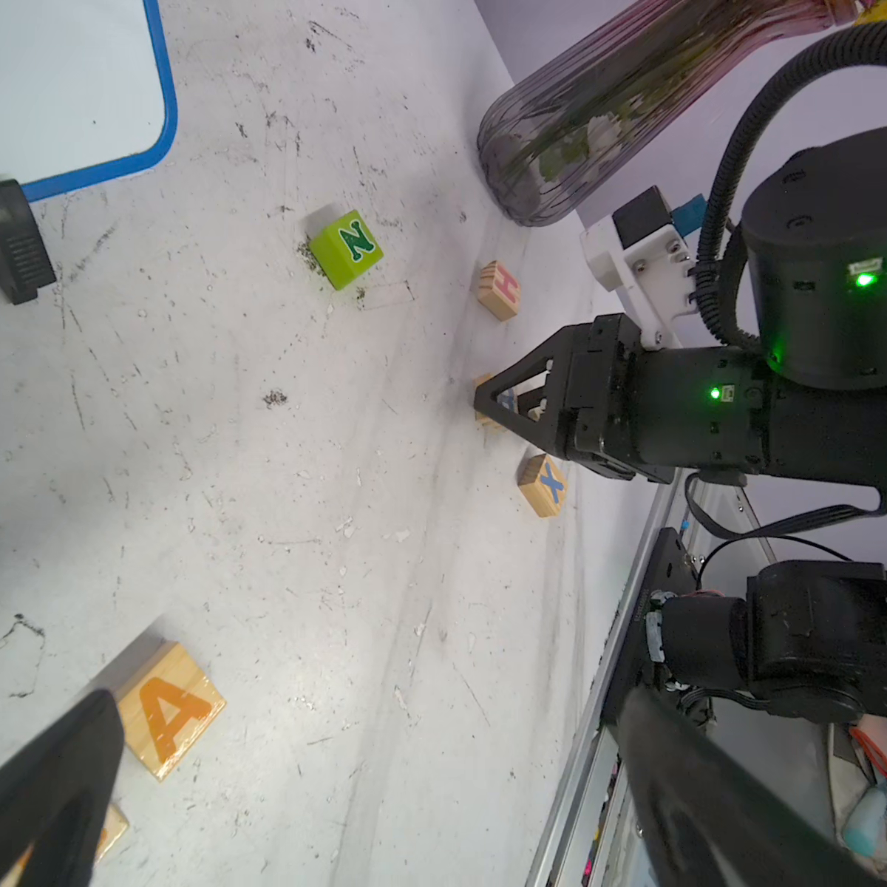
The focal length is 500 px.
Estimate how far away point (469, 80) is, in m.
0.43
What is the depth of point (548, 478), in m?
0.35
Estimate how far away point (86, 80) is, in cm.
17.2
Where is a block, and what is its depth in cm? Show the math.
Location: (347, 250)
Opposite edges: (321, 266), (371, 234)
Size in the image = sqrt((371 - 321)^2 + (266 - 234)^2) = 59 px
Real size: about 3.3 cm
Distance from the camera = focal length * real size / size in the image = 500 * 3.3 / 59 = 28.0 cm
